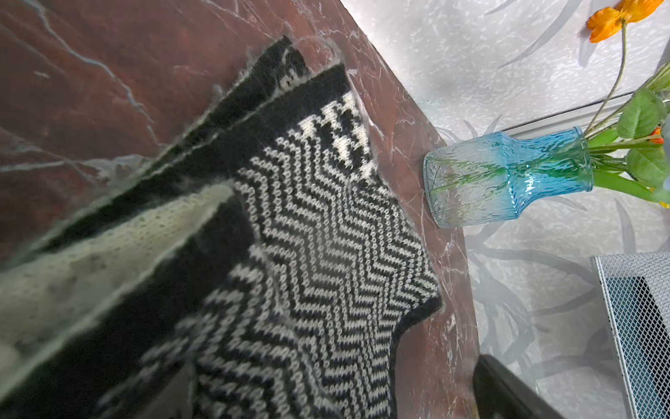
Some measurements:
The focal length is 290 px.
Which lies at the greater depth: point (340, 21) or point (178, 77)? point (340, 21)
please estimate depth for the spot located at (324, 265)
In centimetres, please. 17.3
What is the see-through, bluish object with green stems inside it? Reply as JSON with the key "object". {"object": "vase"}
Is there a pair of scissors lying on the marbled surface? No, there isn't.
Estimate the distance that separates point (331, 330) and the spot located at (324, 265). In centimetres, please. 3.6
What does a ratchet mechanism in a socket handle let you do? It lets you keep turning a fastener one way by swinging the handle back and forth without removing the socket.
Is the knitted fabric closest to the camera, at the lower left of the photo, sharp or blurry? It is blurry.
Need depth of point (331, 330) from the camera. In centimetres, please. 16.8
